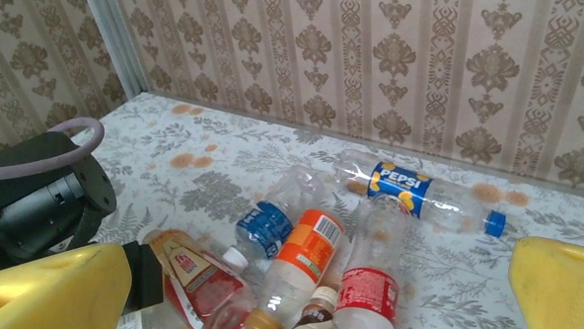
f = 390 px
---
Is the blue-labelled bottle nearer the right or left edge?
right
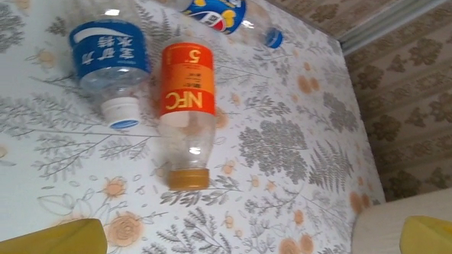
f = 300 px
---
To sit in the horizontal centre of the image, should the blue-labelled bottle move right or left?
right
